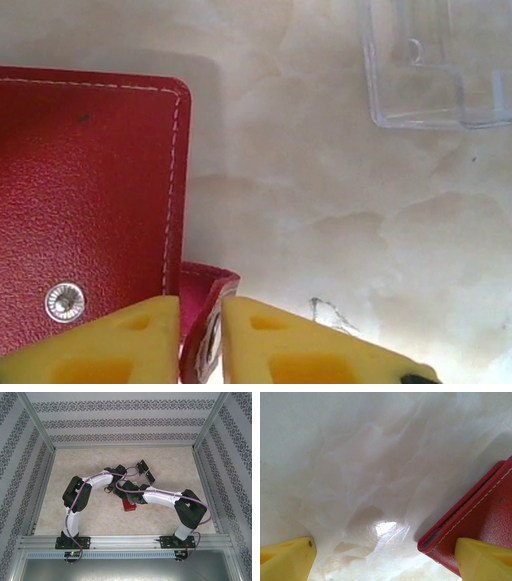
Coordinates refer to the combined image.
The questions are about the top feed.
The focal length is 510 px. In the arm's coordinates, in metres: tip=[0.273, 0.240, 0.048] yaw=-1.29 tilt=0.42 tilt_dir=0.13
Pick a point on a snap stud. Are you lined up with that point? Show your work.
Snap stud: at (66, 299)
Spot straight below the gripper: (190, 258)
Error right in the picture ≈ -0.028 m
Error up in the picture ≈ -0.003 m
Picture right, in the arm's axes = (cos(yaw), sin(yaw)) = (cos(-1.29), sin(-1.29)) = (0.277, -0.961)
Picture up, in the arm's axes = (-sin(yaw), cos(yaw)) = (0.961, 0.277)
Move = error right × picture right + error up × picture up = -0.028 × (0.277, -0.961) + (-0.003) × (0.961, 0.277) = (-0.011, 0.026) m
Target = tip + move = (0.273, 0.240) + (-0.011, 0.026) = (0.262, 0.266) m
Length of the move = √((-0.011)² + 0.026²) = 0.028 m
Lined up (within 0.02 m)? 0.028 ≥ 0.02, so no
